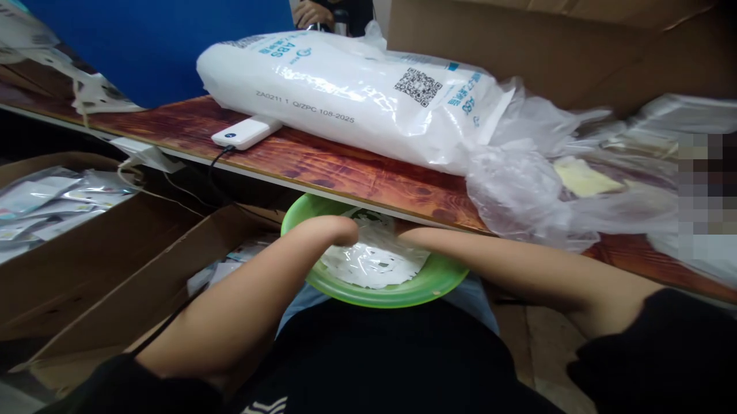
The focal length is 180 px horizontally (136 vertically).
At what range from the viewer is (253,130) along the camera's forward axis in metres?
0.393

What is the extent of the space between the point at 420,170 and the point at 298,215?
0.282 meters

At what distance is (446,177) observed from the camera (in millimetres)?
390

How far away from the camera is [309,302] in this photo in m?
0.345

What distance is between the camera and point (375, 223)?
18.67 inches

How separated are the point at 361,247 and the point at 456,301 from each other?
226 mm

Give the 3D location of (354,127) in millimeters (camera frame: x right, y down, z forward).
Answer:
(-35, -197, 344)

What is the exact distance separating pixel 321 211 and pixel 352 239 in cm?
17.8

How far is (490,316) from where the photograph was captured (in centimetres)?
38.4

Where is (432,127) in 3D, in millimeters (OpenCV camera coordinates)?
(106, -183, 319)

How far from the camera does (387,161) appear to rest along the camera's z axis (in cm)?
41.1

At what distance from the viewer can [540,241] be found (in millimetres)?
260

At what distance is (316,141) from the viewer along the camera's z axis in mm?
433

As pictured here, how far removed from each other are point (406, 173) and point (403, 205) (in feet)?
0.369

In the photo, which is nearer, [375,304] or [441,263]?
[375,304]

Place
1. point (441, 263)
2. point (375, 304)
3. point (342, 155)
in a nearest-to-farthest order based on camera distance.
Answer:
point (375, 304), point (441, 263), point (342, 155)

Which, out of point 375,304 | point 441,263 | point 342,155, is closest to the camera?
point 375,304

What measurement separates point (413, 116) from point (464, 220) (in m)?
0.266

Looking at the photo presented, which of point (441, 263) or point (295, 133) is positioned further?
point (295, 133)

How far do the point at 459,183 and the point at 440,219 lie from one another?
0.440 ft

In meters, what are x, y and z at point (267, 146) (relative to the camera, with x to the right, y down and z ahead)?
(-0.235, -0.174, 0.403)

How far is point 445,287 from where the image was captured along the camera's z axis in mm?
267
